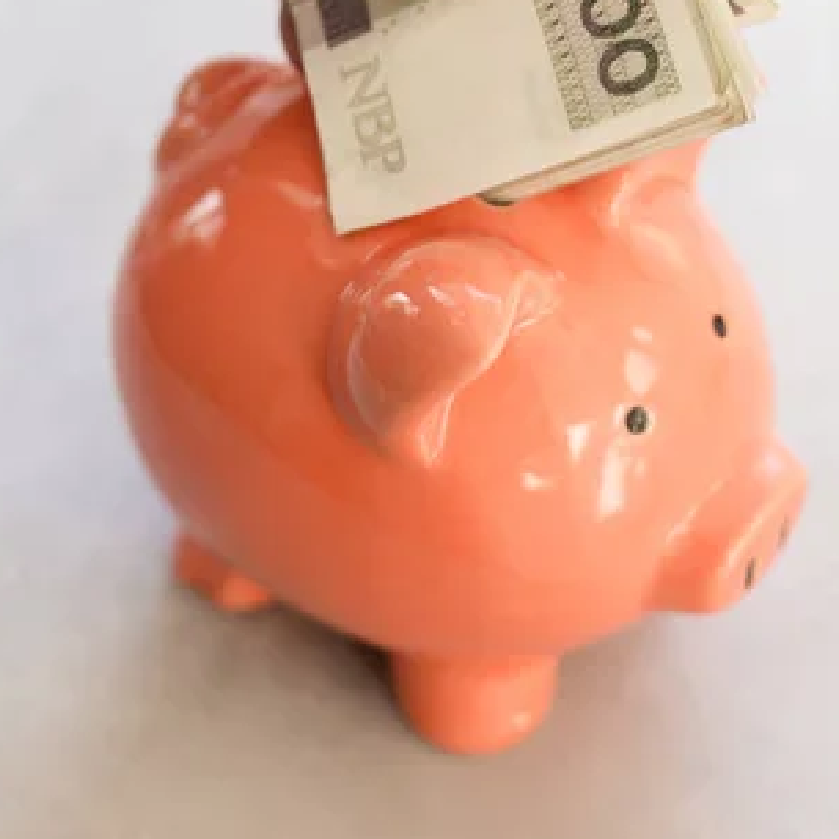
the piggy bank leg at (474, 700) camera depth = 0.458 m
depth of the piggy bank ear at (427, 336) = 0.399 m
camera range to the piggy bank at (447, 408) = 0.417 m
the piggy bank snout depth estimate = 0.435 m
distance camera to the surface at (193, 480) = 0.442 m
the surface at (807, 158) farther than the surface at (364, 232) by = 0.153 m
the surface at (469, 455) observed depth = 0.418 m
